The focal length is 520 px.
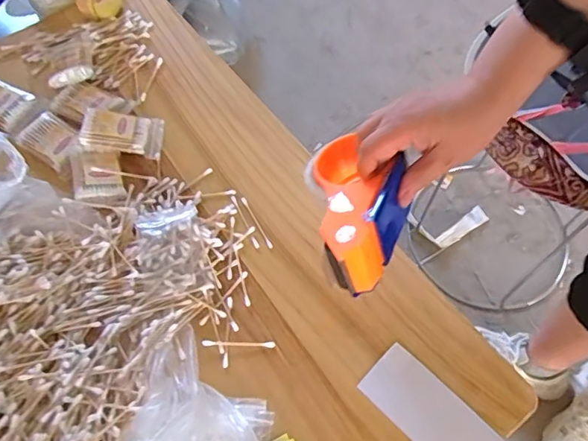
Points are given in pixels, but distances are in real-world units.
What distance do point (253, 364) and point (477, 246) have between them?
77.5 cm

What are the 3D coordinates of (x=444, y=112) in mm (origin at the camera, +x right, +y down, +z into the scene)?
(123, -88, 418)

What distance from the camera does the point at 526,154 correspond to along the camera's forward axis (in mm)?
725

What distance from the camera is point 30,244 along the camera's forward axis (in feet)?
1.81

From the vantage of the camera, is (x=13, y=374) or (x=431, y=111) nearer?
(x=431, y=111)

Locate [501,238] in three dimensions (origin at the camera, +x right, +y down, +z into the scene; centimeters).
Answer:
(46.6, 3.9, 115.5)

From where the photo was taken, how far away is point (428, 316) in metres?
0.55

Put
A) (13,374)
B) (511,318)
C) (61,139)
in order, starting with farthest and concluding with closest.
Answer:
1. (511,318)
2. (61,139)
3. (13,374)

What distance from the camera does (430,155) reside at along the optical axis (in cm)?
43.2

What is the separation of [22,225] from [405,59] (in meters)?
1.12

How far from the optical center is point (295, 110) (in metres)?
1.30

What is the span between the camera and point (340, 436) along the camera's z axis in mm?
486

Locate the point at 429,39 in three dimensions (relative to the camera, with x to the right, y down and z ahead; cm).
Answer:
(37.7, -50.3, 143.0)

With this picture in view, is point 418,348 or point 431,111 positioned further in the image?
point 418,348

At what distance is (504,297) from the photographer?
3.531 feet

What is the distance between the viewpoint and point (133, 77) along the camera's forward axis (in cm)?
69.1

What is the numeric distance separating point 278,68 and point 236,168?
0.83 m

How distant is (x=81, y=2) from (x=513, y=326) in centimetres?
96.1

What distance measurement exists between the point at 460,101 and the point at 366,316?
0.24 m

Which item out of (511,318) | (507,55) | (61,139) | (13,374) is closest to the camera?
(507,55)

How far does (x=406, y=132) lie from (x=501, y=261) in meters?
0.81

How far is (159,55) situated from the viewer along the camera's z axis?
71.0 centimetres
